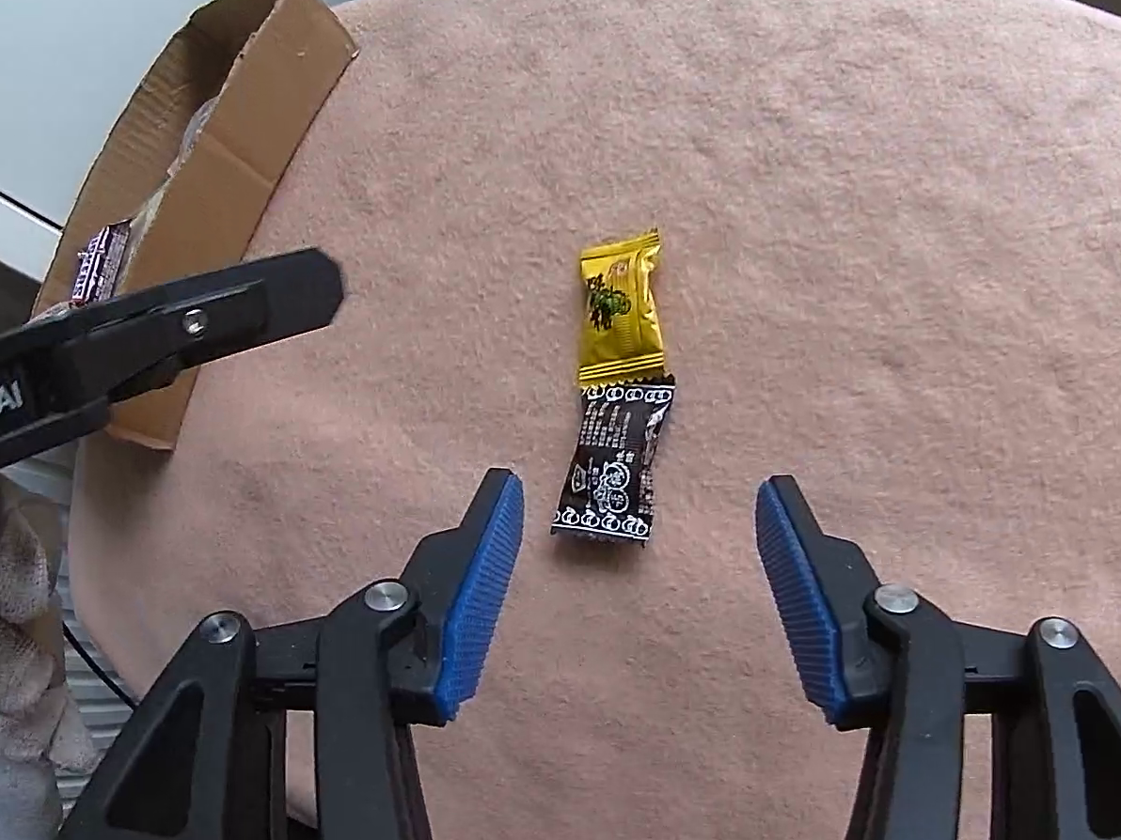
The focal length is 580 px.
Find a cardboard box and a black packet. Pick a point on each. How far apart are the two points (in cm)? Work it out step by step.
Cardboard box: at (266, 48), depth ≈ 23.6 cm
Black packet: at (607, 502), depth ≈ 17.9 cm
Offset across the image ≈ 28.1 cm
Depth offset = 23.6 - 17.9 = 5.7 cm
Total distance = √(offset across the image² + depth offset²) = √(28.1² + 5.7²) = 28.7 cm
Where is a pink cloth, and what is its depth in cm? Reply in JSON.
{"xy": [1003, 264], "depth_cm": 17.9}
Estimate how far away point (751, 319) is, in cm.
19.8
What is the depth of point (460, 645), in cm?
6.7
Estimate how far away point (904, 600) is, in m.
0.07
